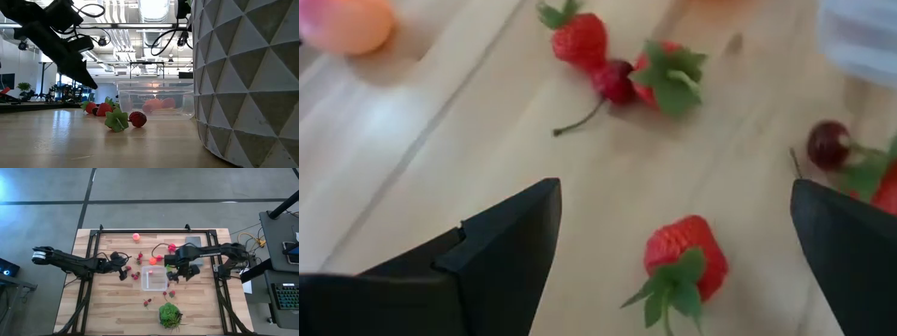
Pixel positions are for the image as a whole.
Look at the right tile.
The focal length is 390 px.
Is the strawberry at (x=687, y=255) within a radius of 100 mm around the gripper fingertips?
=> yes
